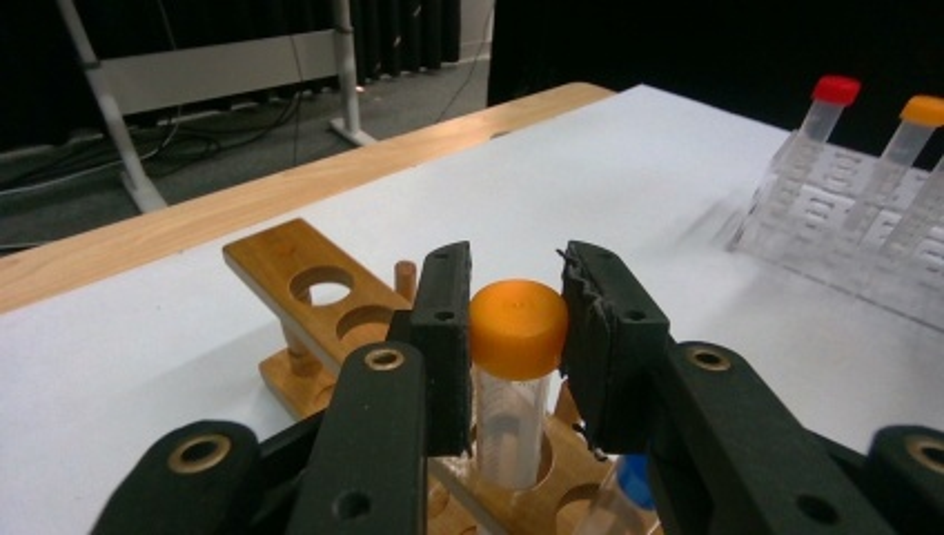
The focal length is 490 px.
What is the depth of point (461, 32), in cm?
263.6
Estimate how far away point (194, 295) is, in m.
0.290
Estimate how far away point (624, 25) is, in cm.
124.9
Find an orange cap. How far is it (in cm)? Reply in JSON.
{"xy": [515, 306], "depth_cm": 9.2}
